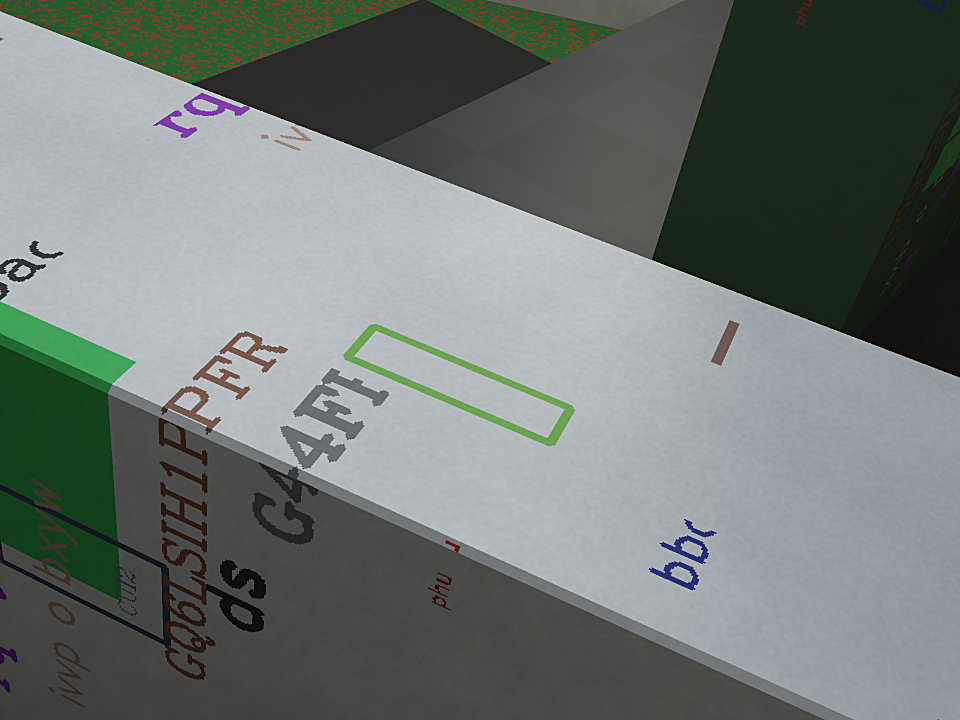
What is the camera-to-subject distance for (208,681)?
15.3 centimetres

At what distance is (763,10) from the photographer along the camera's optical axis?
0.262 meters

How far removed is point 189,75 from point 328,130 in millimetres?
592

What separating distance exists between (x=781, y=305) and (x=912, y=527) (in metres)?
0.169

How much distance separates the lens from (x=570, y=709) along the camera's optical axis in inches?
4.91

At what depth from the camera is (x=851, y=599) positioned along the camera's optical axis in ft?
0.394

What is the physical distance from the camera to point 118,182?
155 mm

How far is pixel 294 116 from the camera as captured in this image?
1738 mm

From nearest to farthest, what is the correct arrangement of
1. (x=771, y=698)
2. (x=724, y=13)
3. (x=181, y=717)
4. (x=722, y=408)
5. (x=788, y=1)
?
(x=771, y=698) < (x=722, y=408) < (x=181, y=717) < (x=788, y=1) < (x=724, y=13)

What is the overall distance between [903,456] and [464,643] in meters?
0.057

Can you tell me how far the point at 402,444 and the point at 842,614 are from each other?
4.9 cm

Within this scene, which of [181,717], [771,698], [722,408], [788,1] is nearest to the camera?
[771,698]

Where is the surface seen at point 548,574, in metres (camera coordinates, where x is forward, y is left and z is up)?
(0.116, -0.007, -0.021)

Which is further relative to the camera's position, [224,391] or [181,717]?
[181,717]

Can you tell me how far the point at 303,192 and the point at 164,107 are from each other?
0.092 feet

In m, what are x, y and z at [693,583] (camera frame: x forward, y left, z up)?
(0.118, -0.022, -0.023)

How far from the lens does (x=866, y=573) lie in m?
0.123

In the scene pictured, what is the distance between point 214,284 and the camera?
14.2 cm

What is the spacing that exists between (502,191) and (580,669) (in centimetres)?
23.5

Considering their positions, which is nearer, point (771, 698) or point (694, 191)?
point (771, 698)

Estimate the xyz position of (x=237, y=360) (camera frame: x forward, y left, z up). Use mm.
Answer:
(132, 28, 0)

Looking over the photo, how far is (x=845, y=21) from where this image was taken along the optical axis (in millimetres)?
251

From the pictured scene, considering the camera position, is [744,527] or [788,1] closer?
[744,527]
